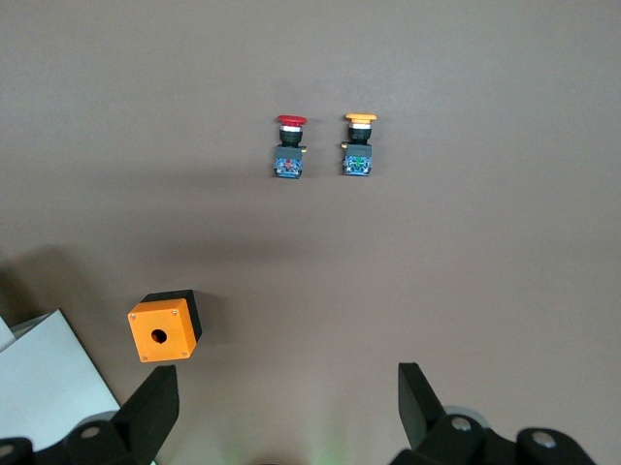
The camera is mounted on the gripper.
Looking down the gripper's axis, the fingertips are behind the orange box seen at (163, 327) by 337 mm.
In the gripper's camera frame, the direction toward the red-capped button seen at (290, 148) is up.
The along-axis distance from the fingertips to the red-capped button seen at (290, 148) works out to 329 mm.
Aligning the TCP with the orange box seen at (163, 327) requires a shift to the left.
